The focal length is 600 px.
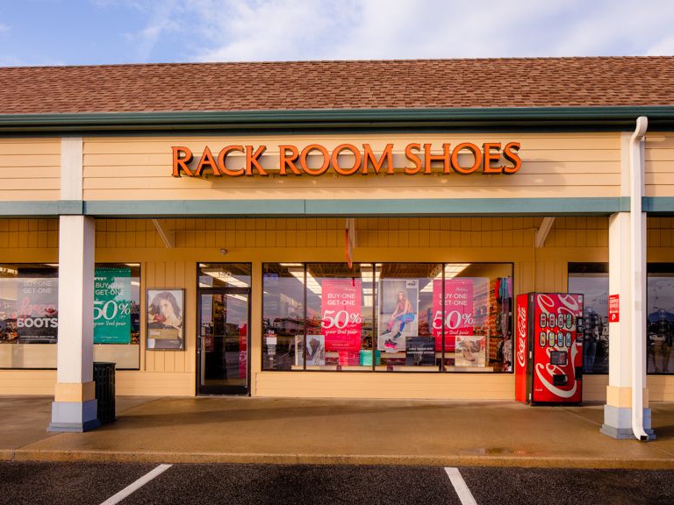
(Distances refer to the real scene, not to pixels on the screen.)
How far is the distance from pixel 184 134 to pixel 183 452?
483 cm

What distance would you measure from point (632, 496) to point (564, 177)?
4.72 m

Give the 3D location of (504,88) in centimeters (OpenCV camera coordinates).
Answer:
(304, -299, 1078)

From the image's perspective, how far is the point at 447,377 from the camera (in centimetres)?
1193

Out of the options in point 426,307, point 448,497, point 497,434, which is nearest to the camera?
point 448,497

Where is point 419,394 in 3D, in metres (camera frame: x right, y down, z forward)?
(1.65, 2.84, 11.93)

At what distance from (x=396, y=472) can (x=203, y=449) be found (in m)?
2.60

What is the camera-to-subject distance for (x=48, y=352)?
1269 cm

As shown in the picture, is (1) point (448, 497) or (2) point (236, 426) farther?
(2) point (236, 426)

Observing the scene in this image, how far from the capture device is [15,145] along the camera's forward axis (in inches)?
380

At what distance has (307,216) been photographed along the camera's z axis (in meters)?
9.43

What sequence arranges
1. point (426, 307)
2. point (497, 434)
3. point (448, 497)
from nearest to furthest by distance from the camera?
point (448, 497) → point (497, 434) → point (426, 307)

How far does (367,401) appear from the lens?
11.7 m

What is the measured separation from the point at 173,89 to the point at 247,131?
2716 mm

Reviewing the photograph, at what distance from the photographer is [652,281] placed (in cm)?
1214

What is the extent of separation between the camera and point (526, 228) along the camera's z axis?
39.5ft

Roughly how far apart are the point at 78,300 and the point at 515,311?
8.12 metres

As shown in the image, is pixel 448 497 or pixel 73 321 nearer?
pixel 448 497

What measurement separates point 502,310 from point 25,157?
917 centimetres

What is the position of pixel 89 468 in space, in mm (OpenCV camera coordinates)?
(-3086, 2704, 7526)

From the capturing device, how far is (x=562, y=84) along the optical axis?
10767 mm

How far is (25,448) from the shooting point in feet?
26.3

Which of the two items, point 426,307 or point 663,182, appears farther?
point 426,307
